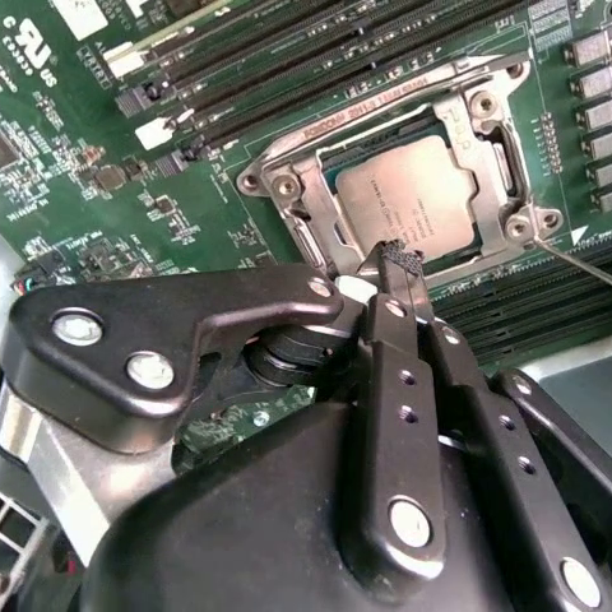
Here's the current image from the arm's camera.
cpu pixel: x=407, y=205
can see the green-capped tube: No.
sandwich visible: No.
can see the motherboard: Yes.
